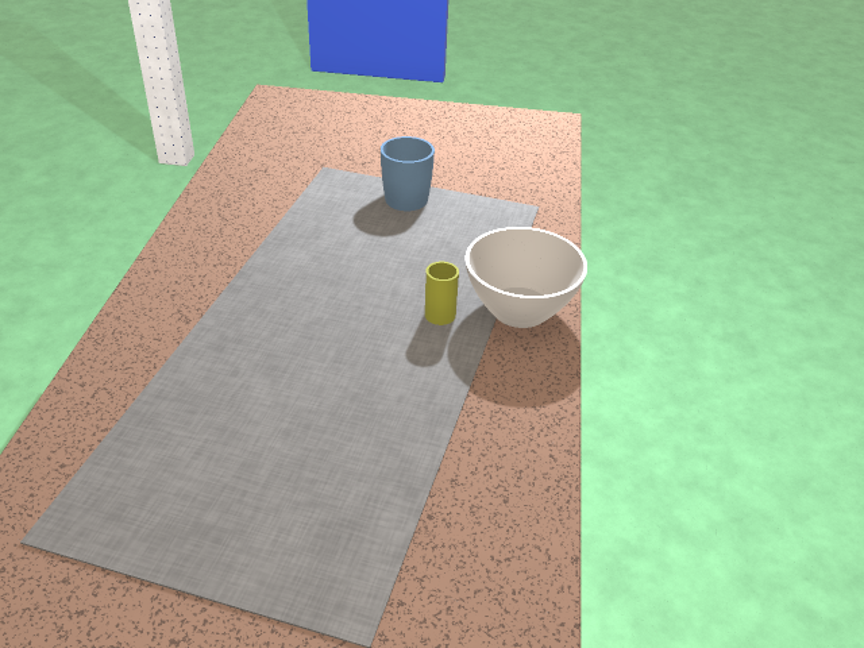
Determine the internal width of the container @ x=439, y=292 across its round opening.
approx. 32 millimetres
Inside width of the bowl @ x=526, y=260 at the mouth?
approx. 129 millimetres
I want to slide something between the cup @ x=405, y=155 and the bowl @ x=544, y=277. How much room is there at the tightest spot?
approx. 172 millimetres
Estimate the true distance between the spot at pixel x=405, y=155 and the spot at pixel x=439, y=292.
approx. 305 millimetres
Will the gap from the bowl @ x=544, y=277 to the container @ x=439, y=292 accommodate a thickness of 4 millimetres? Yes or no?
yes
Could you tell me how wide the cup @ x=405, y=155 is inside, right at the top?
approx. 65 millimetres
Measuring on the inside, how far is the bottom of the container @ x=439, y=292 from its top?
approx. 59 millimetres
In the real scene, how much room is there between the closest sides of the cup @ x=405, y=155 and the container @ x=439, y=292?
approx. 202 millimetres
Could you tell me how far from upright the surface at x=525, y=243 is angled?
approx. 19 degrees
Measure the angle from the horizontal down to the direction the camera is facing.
approx. 40 degrees
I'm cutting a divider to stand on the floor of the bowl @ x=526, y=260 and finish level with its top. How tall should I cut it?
approx. 64 millimetres
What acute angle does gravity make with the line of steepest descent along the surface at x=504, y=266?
approx. 30 degrees
